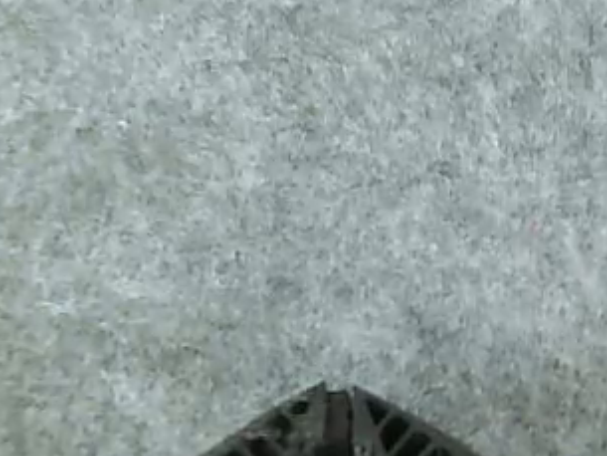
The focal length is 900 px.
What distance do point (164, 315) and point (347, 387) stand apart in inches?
1.28

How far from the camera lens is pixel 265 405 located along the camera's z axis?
148 mm

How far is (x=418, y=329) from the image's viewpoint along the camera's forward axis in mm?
153

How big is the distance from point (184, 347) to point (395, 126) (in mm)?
53

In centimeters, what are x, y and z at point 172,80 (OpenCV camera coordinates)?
(-2.2, -2.5, 16.3)

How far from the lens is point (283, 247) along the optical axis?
0.156 meters

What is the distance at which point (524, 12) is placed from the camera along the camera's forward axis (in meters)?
0.168

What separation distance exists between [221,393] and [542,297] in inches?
2.26

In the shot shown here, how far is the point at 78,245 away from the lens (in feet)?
0.508

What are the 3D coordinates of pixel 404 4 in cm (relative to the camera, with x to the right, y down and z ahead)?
(1.9, -4.1, 16.8)

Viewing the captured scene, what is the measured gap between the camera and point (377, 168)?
0.524ft

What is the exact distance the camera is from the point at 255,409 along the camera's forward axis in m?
0.148

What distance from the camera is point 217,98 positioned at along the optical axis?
0.532ft

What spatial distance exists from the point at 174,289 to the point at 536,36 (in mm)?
81

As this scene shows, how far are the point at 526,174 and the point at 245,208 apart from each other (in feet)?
0.165

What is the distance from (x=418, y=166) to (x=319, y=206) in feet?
0.063

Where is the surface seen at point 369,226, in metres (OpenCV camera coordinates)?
(0.011, 0.000, 0.157)

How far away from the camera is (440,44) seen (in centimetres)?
16.6
